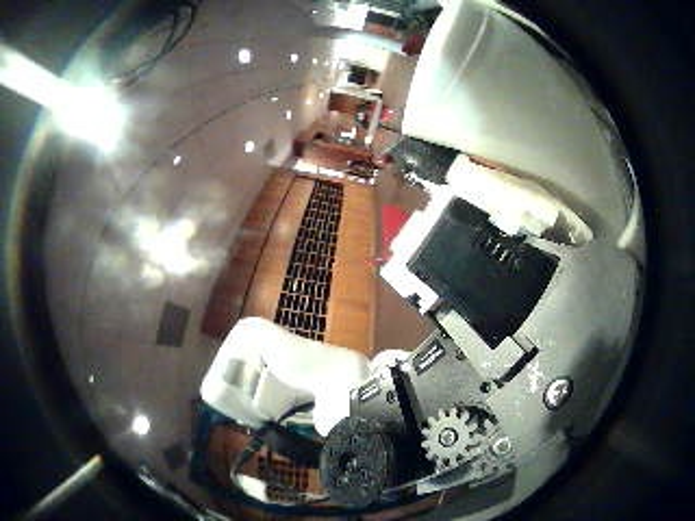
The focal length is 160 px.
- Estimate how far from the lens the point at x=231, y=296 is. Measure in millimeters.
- 2598 millimeters.
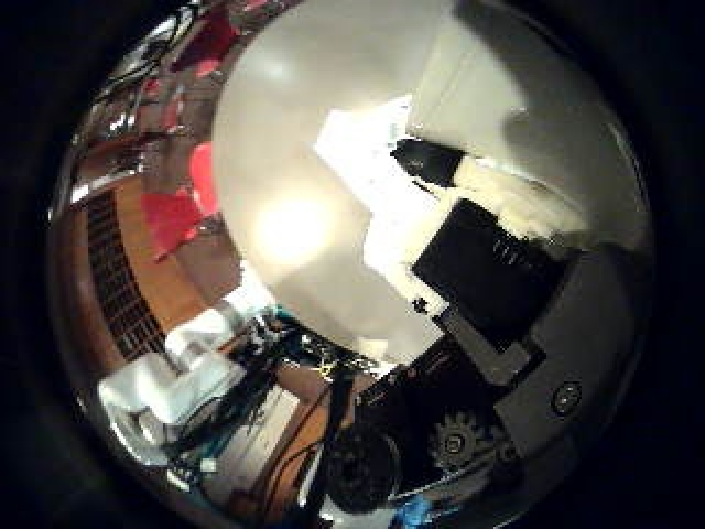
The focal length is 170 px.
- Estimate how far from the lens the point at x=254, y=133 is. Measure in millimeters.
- 240 millimeters.
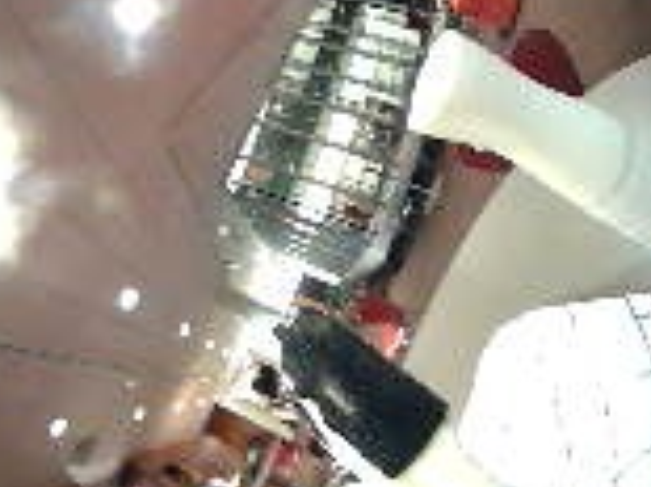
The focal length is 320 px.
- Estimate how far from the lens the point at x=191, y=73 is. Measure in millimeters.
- 2781 millimeters.
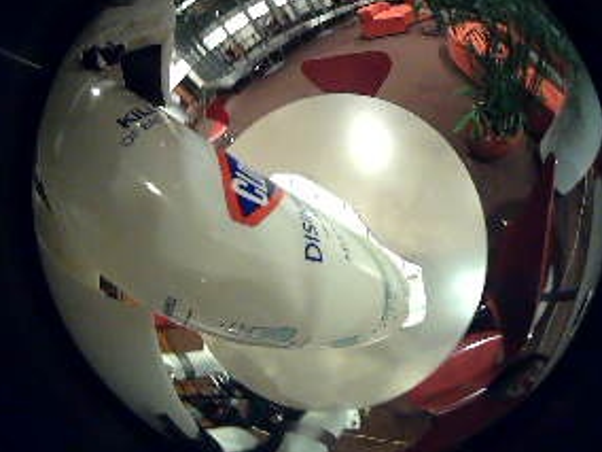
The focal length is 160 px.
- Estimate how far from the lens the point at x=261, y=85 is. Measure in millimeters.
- 2739 millimeters.
